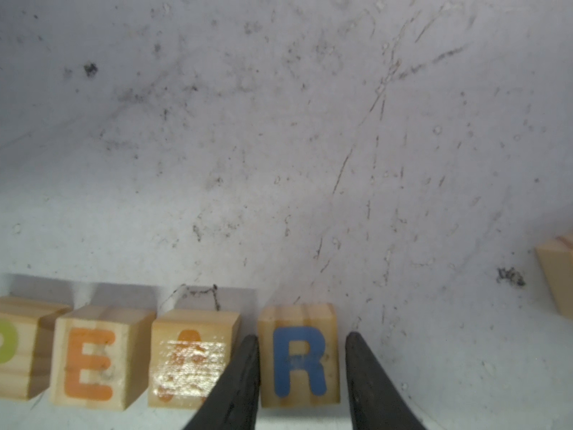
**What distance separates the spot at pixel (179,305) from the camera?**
108 millimetres

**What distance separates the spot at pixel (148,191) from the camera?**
110 millimetres

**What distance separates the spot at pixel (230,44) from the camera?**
109 millimetres

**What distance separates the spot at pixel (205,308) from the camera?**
107 millimetres

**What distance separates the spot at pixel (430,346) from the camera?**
100 millimetres

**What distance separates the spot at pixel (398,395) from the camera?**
64 millimetres

